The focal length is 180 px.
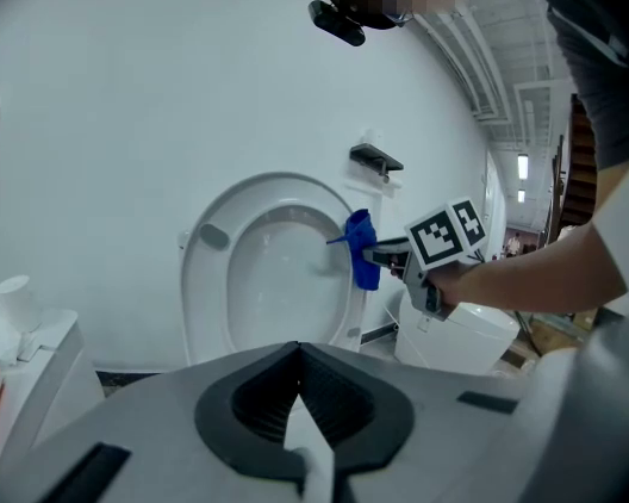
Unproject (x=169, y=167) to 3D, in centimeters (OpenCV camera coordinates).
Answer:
(-43.9, -26.5, 42.4)

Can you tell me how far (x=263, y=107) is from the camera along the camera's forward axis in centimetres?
52.5

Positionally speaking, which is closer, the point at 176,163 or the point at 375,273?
the point at 375,273

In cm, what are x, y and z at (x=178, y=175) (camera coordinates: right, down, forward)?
(-41.7, -24.0, 44.3)

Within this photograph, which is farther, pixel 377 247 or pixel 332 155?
pixel 332 155

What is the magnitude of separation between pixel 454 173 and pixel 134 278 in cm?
213.5

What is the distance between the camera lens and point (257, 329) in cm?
26.9

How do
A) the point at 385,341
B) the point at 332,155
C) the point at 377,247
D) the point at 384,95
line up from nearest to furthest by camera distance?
1. the point at 377,247
2. the point at 332,155
3. the point at 384,95
4. the point at 385,341

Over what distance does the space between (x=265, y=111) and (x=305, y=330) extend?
0.699 meters

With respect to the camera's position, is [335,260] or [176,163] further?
[176,163]

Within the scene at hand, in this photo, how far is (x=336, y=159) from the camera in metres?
0.715

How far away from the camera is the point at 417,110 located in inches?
36.77

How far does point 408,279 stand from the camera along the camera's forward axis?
243 millimetres

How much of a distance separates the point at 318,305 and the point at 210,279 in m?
0.202

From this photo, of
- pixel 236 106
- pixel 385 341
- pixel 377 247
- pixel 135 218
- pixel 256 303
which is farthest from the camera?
pixel 385 341

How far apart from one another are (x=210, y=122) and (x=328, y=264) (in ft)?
1.906

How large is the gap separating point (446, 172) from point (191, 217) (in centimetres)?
168.2

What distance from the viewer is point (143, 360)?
1.492 ft

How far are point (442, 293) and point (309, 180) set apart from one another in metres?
0.273

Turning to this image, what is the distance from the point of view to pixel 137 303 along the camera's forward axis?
0.433m

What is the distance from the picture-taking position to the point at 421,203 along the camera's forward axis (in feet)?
3.530

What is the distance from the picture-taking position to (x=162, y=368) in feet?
1.637

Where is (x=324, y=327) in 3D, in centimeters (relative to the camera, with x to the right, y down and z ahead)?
(2.3, 15.6, 35.5)
